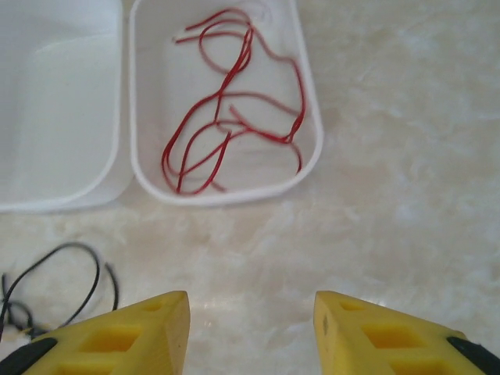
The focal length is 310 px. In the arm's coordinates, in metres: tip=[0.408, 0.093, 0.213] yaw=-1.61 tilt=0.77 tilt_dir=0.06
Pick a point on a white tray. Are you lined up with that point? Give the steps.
White tray: at (227, 196)
Where the gripper would land if it went straight down: (272, 295)
Error right in the picture ≈ -0.031 m
Error up in the picture ≈ 0.076 m
Picture right, in the arm's axes = (cos(yaw), sin(yaw)) = (cos(-1.61), sin(-1.61)) = (-0.039, -0.999)
Picture up, in the arm's axes = (-sin(yaw), cos(yaw)) = (0.999, -0.039)
Move = error right × picture right + error up × picture up = -0.031 × (-0.039, -0.999) + 0.076 × (0.999, -0.039) = (0.077, 0.028) m
New position = tip + move = (0.408, 0.093) + (0.077, 0.028) = (0.485, 0.121) m
Distance to move = √(0.077² + 0.028²) = 0.082 m
Lined up (within 0.02 m)? 0.082 ≥ 0.02, so no
